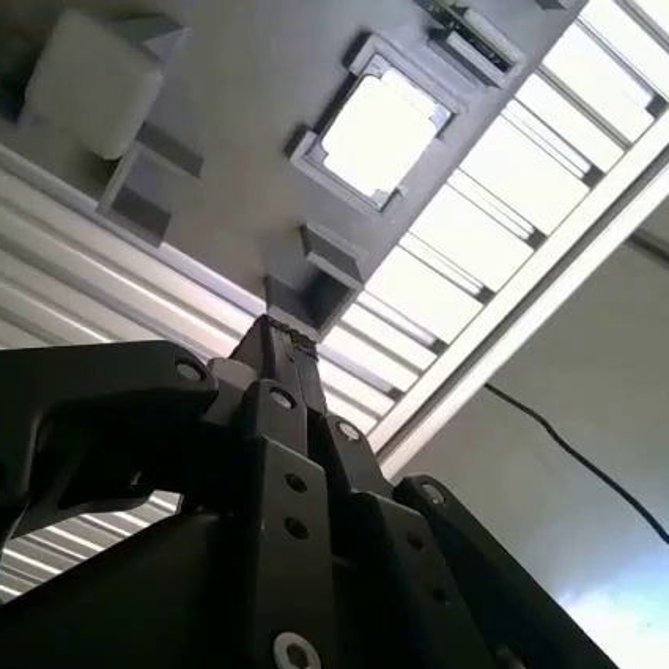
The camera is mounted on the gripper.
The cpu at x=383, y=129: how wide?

The cpu at x=383, y=129: about 4.3 centimetres.

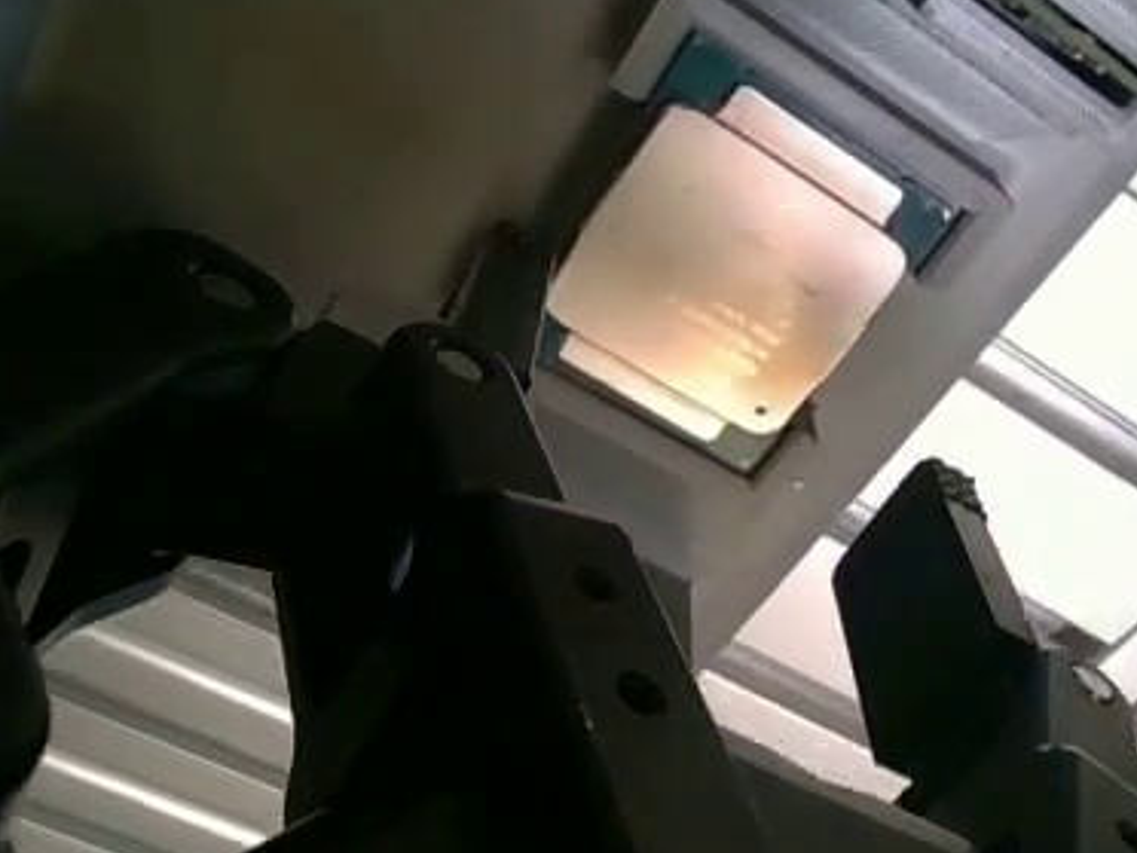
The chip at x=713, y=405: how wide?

The chip at x=713, y=405: about 4.2 centimetres.

